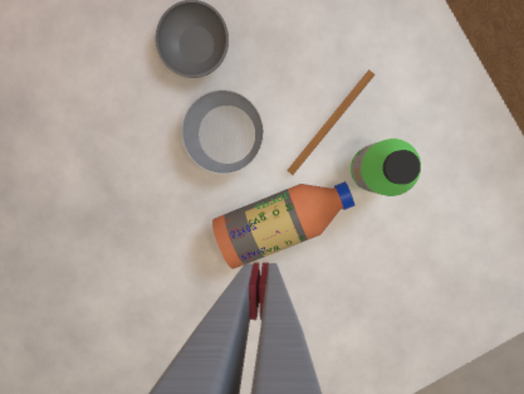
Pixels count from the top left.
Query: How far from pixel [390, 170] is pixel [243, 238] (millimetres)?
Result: 174
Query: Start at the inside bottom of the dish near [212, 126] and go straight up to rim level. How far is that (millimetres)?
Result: 31
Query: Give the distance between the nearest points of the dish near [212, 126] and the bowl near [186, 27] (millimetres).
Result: 21
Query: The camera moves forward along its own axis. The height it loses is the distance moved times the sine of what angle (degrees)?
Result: 85
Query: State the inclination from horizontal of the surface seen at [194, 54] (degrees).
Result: 0
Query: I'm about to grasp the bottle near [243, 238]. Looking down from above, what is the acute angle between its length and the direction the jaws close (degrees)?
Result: 21
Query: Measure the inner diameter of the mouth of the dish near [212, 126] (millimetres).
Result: 90
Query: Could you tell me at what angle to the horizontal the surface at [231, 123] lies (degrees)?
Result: 0
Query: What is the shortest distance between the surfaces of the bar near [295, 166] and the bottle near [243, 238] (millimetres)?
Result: 16
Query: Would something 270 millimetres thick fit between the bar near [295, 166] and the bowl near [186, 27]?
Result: no
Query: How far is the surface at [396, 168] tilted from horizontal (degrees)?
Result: 0
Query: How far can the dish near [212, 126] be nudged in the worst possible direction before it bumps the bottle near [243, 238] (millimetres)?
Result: 39
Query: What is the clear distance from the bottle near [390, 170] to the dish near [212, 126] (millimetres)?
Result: 105
